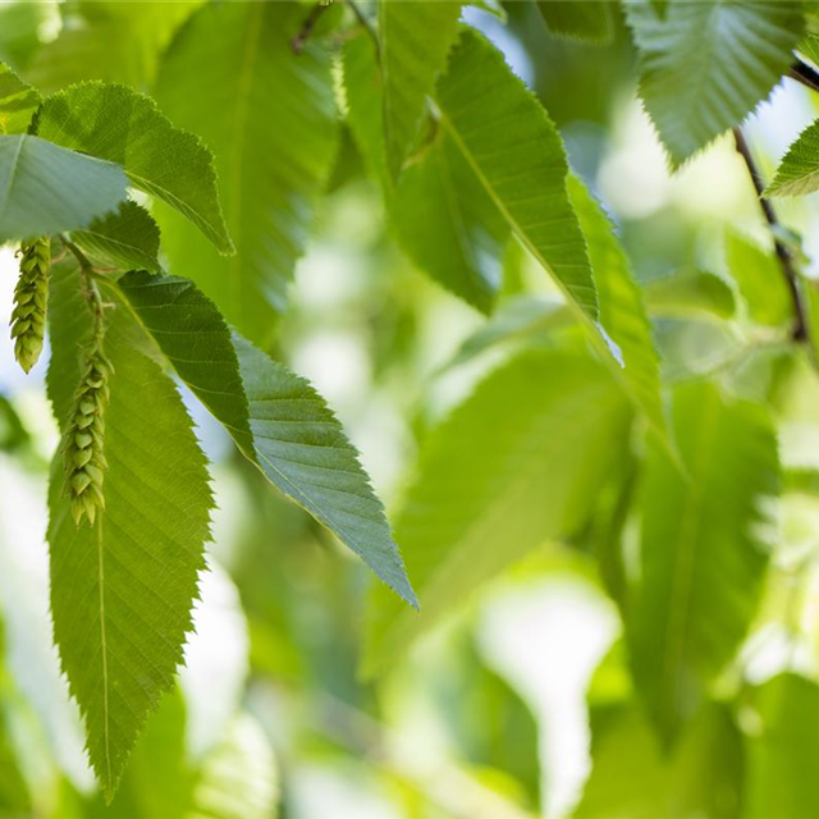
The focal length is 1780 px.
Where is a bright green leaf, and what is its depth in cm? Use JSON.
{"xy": [700, 549], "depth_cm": 44.6}
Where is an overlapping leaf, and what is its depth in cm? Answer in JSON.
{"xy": [127, 554], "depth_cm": 30.5}
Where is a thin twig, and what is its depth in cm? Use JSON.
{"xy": [781, 246], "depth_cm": 39.8}
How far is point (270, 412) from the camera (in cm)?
30.6
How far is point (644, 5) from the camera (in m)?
0.314
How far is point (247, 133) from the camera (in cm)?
39.2
